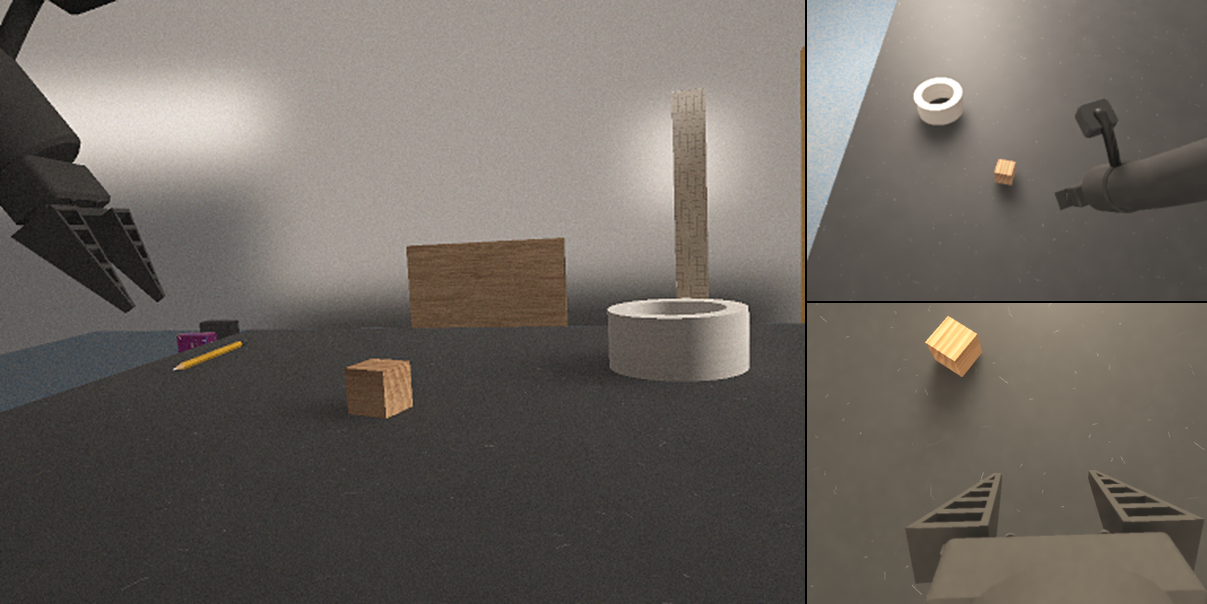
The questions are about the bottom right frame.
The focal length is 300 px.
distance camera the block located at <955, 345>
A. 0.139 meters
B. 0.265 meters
B
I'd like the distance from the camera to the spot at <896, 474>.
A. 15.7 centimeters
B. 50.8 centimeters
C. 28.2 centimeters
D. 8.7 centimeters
C
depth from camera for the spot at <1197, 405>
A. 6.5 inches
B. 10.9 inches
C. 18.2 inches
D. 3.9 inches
B
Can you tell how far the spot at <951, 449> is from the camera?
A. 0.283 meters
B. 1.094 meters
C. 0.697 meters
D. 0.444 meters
A
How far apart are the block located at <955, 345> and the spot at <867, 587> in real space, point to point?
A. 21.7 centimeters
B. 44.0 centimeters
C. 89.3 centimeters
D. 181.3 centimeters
A
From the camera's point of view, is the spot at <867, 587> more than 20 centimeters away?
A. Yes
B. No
A
